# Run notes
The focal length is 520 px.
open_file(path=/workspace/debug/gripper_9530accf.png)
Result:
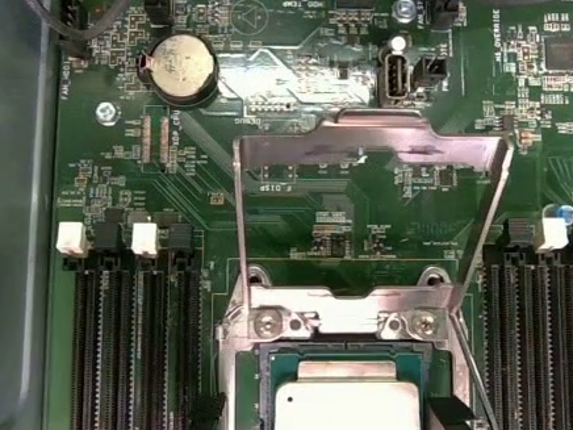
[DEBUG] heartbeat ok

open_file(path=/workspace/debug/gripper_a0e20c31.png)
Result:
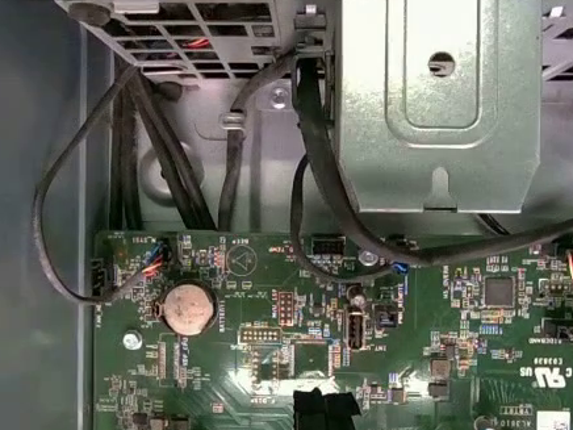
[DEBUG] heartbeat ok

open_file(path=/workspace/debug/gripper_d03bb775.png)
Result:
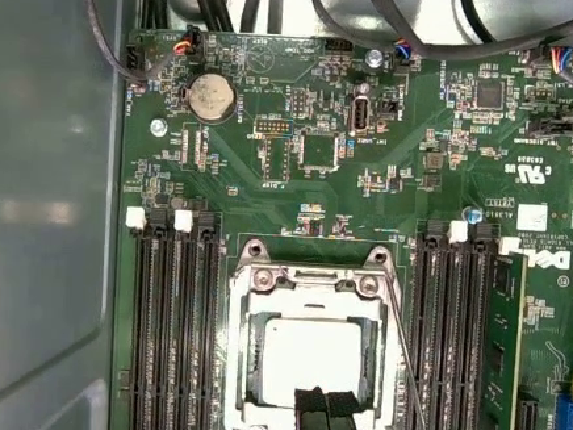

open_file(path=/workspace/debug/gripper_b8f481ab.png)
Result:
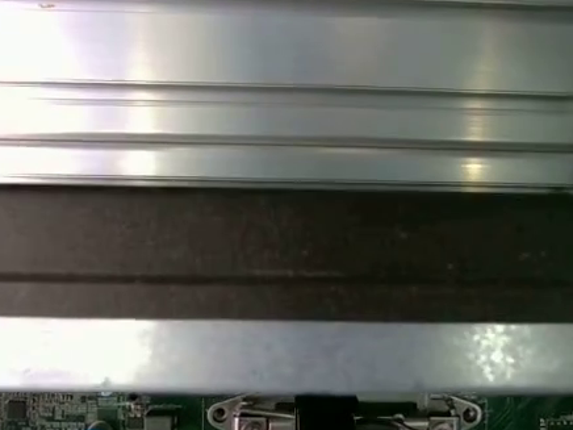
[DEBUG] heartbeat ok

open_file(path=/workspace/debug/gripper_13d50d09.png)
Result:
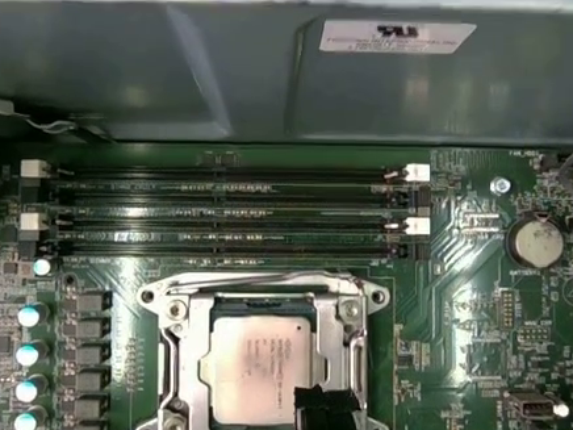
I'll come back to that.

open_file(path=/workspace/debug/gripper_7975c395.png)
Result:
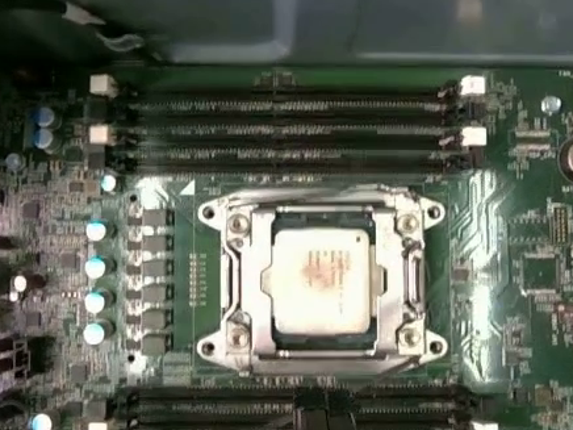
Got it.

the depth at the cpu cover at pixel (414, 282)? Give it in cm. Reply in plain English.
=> It's 21.1 cm away.
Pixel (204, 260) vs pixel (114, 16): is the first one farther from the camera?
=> yes
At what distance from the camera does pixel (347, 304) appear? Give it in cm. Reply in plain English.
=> Roughly 20.9 cm.
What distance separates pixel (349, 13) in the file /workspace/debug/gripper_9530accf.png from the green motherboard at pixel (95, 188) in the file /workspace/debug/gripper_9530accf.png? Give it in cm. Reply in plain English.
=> 9.9 cm or so.
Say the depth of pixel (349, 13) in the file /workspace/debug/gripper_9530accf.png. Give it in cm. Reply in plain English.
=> Looks like 16.8 cm.
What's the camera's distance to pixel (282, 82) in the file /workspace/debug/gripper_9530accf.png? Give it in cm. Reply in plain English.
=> Close to 16.6 cm.
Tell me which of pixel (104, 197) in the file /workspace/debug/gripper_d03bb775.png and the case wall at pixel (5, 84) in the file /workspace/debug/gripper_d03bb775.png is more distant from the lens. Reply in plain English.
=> It's pixel (104, 197) in the file /workspace/debug/gripper_d03bb775.png.
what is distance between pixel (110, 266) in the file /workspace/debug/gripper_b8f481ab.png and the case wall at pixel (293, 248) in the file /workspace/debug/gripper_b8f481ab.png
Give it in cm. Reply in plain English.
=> Straight line: 1.6 cm.
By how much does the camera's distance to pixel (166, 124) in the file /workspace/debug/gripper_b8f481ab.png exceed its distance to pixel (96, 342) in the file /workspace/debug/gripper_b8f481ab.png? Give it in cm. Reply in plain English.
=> Roughly 17.7 cm.
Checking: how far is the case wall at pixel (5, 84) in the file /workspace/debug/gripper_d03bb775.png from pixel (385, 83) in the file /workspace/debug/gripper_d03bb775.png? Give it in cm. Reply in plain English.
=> I'd say 15.0 cm.
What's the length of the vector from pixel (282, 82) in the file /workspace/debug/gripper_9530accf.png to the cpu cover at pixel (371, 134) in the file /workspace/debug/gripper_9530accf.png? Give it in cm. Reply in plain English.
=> About 6.6 cm.
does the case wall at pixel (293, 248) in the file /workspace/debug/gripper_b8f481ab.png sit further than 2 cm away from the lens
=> yes
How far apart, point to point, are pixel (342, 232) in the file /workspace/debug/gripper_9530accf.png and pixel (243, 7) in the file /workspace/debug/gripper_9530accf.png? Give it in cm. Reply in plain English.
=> That's roughly 7.9 cm.
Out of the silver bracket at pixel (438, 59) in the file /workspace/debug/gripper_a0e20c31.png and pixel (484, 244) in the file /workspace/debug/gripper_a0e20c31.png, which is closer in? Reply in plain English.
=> The silver bracket at pixel (438, 59) in the file /workspace/debug/gripper_a0e20c31.png, I think.
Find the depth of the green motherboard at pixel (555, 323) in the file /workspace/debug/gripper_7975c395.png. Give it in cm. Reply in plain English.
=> Depth: 21.7 cm.
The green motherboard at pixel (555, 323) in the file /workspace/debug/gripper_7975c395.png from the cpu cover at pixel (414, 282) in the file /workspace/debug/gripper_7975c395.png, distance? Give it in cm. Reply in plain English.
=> Roughly 6.4 cm.
